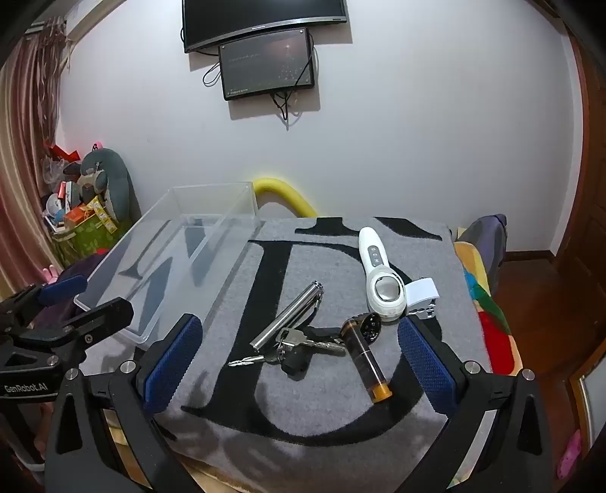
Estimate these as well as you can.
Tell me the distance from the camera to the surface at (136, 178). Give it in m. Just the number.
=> 1.156
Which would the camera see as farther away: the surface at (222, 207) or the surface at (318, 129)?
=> surface at (318, 129)
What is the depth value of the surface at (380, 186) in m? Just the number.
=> 1.080
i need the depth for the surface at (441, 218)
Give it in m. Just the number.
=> 1.123
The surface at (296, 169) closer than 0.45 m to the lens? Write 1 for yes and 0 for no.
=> 0
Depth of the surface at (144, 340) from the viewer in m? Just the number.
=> 0.155
